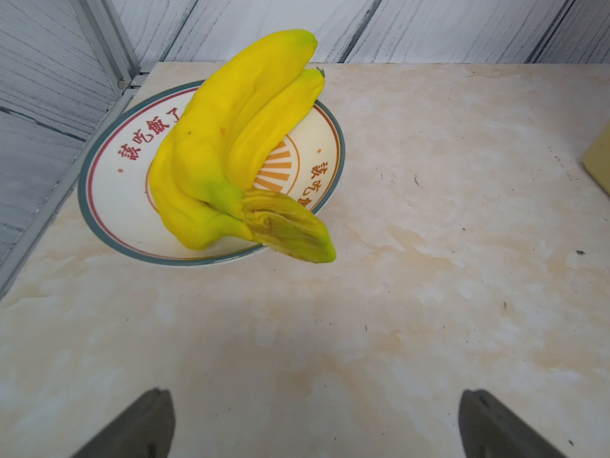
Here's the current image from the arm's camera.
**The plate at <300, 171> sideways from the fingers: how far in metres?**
0.004 meters left

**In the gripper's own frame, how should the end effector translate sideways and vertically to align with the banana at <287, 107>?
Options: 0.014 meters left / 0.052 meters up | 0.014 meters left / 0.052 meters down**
0.014 meters left / 0.052 meters up

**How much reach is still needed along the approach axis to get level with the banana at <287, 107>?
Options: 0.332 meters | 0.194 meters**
0.194 meters

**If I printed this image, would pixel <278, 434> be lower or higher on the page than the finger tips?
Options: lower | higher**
lower

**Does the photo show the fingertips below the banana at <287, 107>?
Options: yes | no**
yes

